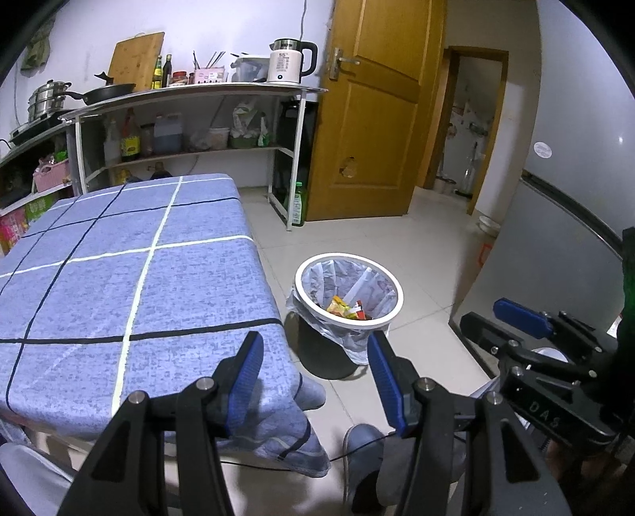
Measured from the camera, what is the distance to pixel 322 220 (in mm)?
1391

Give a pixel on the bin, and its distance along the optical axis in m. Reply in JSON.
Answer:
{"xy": [349, 296], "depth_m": 0.637}

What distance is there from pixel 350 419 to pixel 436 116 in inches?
115.28

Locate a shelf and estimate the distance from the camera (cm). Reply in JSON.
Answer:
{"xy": [191, 119], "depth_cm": 102.4}

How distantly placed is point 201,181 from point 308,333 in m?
0.448

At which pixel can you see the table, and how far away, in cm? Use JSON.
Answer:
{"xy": [119, 278], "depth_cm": 22.6}

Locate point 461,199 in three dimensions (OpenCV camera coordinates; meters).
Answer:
(1.934, -0.953, 2.685)

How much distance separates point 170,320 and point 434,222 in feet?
6.277

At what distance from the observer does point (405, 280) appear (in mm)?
1030

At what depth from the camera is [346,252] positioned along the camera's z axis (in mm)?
1154

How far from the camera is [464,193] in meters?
2.919

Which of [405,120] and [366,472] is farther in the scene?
[405,120]

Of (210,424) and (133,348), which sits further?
(133,348)

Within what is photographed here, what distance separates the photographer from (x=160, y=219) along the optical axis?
0.348 m

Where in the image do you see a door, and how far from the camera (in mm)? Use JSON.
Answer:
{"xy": [377, 111], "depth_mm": 1099}

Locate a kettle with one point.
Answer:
(292, 60)

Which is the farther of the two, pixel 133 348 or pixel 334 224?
pixel 334 224

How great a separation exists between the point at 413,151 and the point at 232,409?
167.8 cm

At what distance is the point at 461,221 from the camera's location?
1.887m

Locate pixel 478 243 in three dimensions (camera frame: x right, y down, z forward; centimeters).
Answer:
(124.3, -21.4, 154.7)

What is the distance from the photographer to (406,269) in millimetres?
1104

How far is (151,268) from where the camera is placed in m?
0.250
